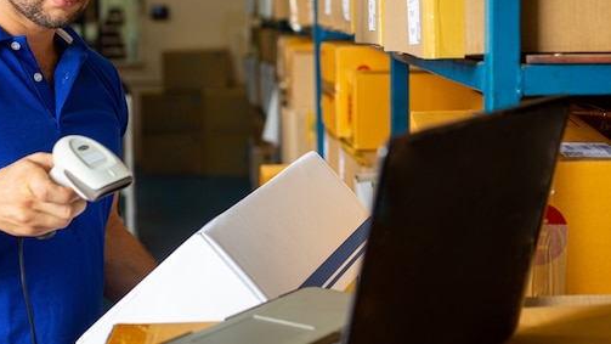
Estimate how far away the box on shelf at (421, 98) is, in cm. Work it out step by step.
Edge pixels: (350, 107), (482, 107)
Physical size: about 35.5 cm
Size in the image = 482 - 350 = 132 px
Focal length: about 900 px
Depth = focal length * physical size / size in the image = 900 * 35.5 / 132 = 242.0 cm
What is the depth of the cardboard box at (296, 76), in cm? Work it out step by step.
Edge pixels: (300, 50), (299, 110)
Physical size: about 26.2 cm
Size in the image = sqrt((300 - 299)^2 + (110 - 50)^2) = 60 px
Depth = focal length * physical size / size in the image = 900 * 26.2 / 60 = 393.0 cm
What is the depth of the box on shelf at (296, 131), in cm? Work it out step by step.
Edge pixels: (288, 107), (288, 163)
Physical size: about 23.9 cm
Size in the image = 163 - 107 = 56 px
Depth = focal length * physical size / size in the image = 900 * 23.9 / 56 = 384.1 cm
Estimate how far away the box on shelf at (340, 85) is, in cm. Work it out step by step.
Edge pixels: (347, 42), (347, 140)
Physical size: about 29.1 cm
Size in the image = 140 - 42 = 98 px
Depth = focal length * physical size / size in the image = 900 * 29.1 / 98 = 267.2 cm
